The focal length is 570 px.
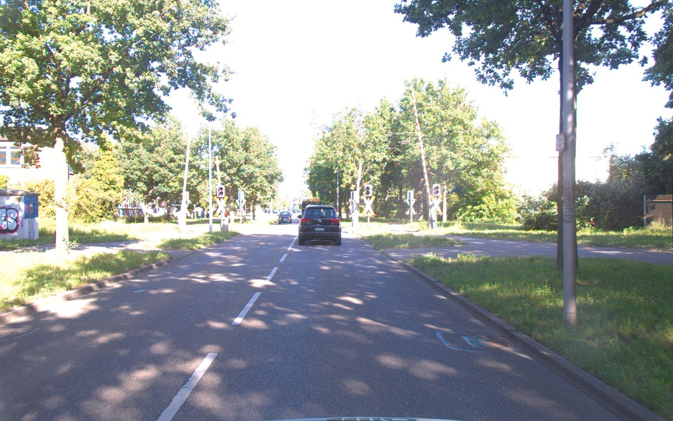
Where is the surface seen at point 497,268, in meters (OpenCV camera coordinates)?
(3.37, 1.27, 12.24)

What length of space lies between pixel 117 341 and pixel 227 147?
46922 millimetres

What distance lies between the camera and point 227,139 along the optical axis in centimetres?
5242

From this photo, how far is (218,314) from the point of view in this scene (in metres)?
8.40

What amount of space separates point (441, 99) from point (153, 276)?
41723 millimetres

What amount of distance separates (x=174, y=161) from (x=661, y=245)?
1848 inches

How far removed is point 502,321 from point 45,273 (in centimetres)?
1077

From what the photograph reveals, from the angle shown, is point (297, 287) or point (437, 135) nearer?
point (297, 287)

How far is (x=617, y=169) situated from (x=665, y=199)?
9.02 m

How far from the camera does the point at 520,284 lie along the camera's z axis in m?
9.65

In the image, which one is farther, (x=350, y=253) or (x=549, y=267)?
(x=350, y=253)

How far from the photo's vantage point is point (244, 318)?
810 centimetres

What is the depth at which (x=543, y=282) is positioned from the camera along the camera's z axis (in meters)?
9.83

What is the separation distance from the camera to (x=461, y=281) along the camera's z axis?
10.8 metres

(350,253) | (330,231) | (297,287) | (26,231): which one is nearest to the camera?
(297,287)

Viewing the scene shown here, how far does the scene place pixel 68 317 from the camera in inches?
339

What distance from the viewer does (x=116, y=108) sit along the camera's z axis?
1787cm

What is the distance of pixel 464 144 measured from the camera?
4777cm

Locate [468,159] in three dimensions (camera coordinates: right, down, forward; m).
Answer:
(10.46, -3.75, 46.77)

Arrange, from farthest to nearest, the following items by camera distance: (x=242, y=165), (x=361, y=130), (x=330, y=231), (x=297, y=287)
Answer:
(x=361, y=130)
(x=242, y=165)
(x=330, y=231)
(x=297, y=287)

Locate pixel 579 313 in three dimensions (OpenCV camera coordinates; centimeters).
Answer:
(305, 129, 726)

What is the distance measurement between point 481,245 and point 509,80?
36.3 ft

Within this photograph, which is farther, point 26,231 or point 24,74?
point 26,231
